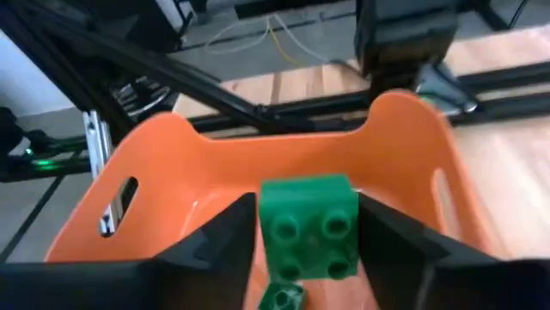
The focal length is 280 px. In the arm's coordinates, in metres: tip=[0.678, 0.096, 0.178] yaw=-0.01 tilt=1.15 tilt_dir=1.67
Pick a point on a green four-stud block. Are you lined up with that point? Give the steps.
Green four-stud block: pixel (309, 226)
Where the gripper would land if lowered straight down: (307, 202)
Offset right in the image ≈ 0.001 m
Offset up in the image ≈ -0.016 m
Image right, in the arm's axes = (cos(yaw), sin(yaw)) = (cos(-0.01), sin(-0.01)) = (1.000, -0.010)
Image up, in the arm's axes = (-sin(yaw), cos(yaw)) = (0.010, 1.000)
Move = offset right * image right + offset up * image up = 0.001 * (1.000, -0.010) + (-0.016) * (0.010, 1.000) = (0.001, -0.016) m
Goal = tip + move = (0.678, 0.096) + (0.001, -0.016) = (0.679, 0.080) m
Distance to move = sqrt(0.001^2 + (-0.016)^2) = 0.016 m
Lined up (within 0.02 m)? 0.016 < 0.02, so yes
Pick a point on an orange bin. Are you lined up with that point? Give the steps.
Orange bin: pixel (164, 164)
Where the gripper would land if lowered straight down: (307, 202)
Offset right in the image ≈ -0.155 m
Offset up in the image ≈ 0.131 m
Image right, in the arm's axes = (cos(yaw), sin(yaw)) = (cos(-0.01), sin(-0.01)) = (1.000, -0.010)
Image up, in the arm's axes = (-sin(yaw), cos(yaw)) = (0.010, 1.000)
Move = offset right * image right + offset up * image up = -0.155 * (1.000, -0.010) + 0.131 * (0.010, 1.000) = (-0.154, 0.133) m
Goal = tip + move = (0.678, 0.096) + (-0.154, 0.133) = (0.524, 0.229) m
Distance to move = sqrt((-0.154)^2 + 0.133^2) = 0.203 m
Lined up (within 0.02 m)? 0.203 >= 0.02, so no
